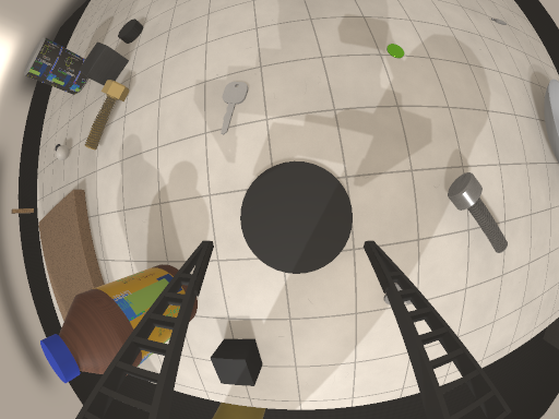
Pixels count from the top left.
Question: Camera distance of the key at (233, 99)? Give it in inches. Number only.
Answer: 7.0

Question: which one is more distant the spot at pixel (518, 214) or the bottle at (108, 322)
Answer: spot at pixel (518, 214)

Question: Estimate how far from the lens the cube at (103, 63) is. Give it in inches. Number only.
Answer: 6.8

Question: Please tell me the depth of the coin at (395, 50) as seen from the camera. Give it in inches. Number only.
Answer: 6.0

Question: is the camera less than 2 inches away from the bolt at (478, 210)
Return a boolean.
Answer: false

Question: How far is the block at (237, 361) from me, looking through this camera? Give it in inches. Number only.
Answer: 5.9

